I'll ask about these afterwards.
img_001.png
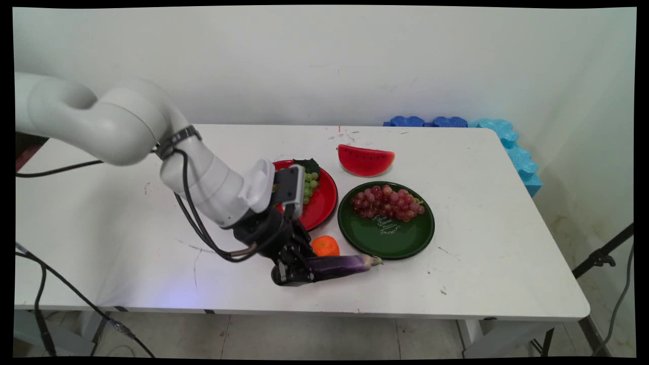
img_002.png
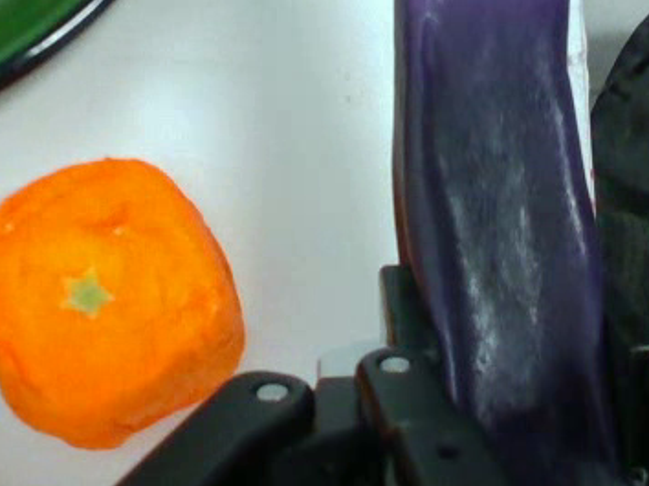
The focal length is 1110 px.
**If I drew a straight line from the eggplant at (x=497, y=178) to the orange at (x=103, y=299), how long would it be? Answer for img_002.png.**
0.093 meters

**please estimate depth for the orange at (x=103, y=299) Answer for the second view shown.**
0.226 meters

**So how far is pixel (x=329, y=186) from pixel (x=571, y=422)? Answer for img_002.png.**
0.136 meters

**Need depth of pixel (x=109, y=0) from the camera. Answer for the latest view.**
0.267 meters

